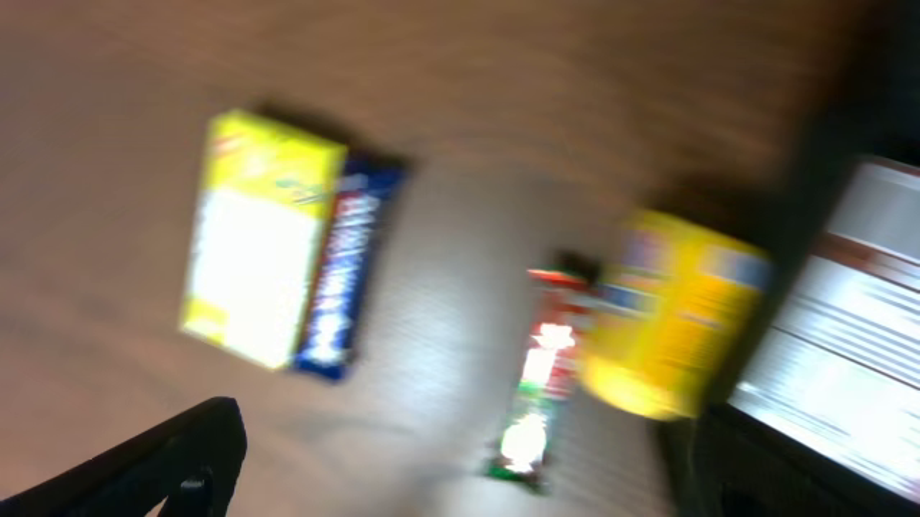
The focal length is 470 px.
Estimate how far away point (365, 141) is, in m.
0.288
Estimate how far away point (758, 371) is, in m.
0.196
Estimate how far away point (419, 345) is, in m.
0.303
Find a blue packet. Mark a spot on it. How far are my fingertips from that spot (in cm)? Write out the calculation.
Where the fingertips would meet: pixel (459, 424), depth ≈ 9.5 cm
Blue packet: pixel (368, 184), depth ≈ 27.0 cm
Ahead = object depth - fingertip depth = 27.0 - 9.5 = 17.5 cm
Right of the fingertips ≈ -5.4 cm
Down from the fingertips ≈ -7.7 cm
Straight-line distance = √(ahead² + right² + down²) = √(17.5² + (-5.4)² + (-7.7)²) = 19.9 cm
